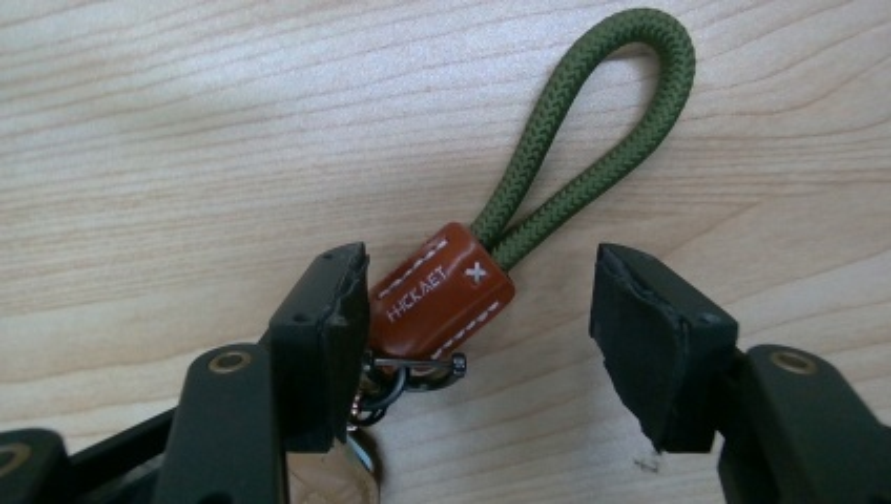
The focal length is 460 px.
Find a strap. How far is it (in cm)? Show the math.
Pixel: (639, 26)
Edge pixels: (475, 236), (684, 27)
Span in the image = sqrt((684 - 475)**2 + (236 - 27)**2) = 296 px
Actual span ~ 5.9 cm
Depth = focal length * actual span / span in the image = 460 * 5.9 / 296 = 9.2 cm
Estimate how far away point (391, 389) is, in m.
0.100
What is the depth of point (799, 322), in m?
0.119
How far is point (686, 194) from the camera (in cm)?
11.4
